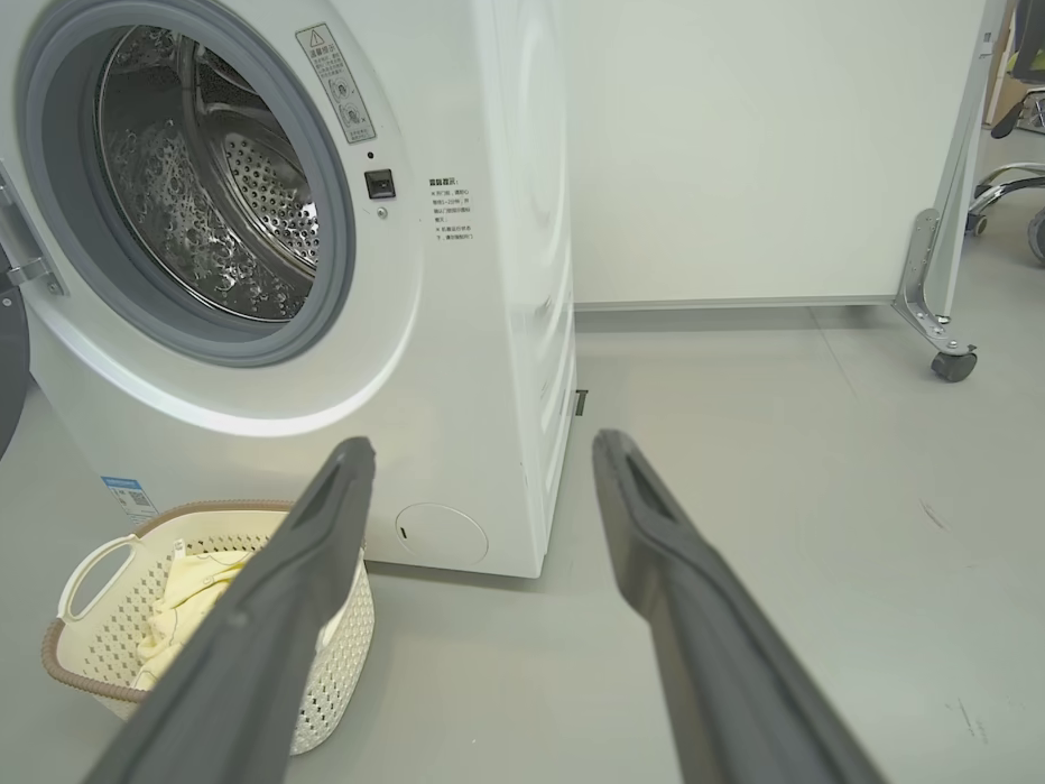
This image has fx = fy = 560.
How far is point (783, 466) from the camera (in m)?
0.757
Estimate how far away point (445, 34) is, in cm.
35.2
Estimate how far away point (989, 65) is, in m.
0.788
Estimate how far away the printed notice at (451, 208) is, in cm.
39.4
